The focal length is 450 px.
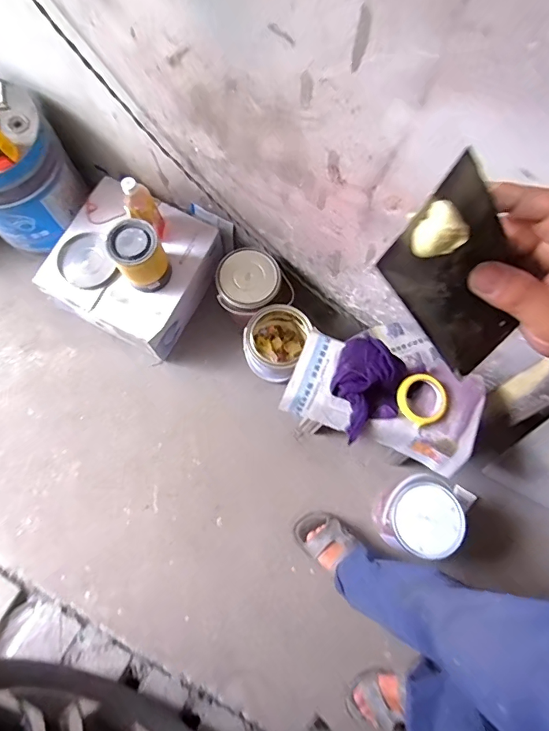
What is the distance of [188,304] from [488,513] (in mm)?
962

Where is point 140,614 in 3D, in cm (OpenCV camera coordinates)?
(-30.9, 57.2, 103.5)

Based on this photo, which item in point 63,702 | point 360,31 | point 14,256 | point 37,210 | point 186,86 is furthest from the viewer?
point 14,256

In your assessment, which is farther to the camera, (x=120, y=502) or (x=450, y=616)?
(x=120, y=502)

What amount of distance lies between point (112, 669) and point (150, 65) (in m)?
1.275

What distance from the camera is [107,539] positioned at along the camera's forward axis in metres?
1.088

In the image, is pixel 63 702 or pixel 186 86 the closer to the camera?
pixel 186 86

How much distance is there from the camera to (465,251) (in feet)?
0.850

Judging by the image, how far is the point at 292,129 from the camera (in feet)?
2.439

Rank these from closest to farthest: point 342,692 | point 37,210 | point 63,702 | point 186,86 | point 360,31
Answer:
point 360,31
point 186,86
point 63,702
point 342,692
point 37,210

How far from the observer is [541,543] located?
3.909 feet

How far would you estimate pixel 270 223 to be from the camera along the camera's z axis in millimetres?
1052

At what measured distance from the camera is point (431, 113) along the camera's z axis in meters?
0.594

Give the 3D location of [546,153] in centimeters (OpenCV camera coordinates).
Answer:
(33.8, -26.4, 56.1)

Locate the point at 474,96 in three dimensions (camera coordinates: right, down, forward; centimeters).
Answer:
(24.3, -32.6, 54.7)

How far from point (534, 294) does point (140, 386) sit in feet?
3.473

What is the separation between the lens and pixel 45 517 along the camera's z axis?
3.630 feet

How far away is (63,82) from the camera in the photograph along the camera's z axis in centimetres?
96.9

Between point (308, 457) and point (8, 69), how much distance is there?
3.741 ft

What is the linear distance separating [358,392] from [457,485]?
473 mm

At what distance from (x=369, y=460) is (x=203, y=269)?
653mm

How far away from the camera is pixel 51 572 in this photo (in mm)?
1070
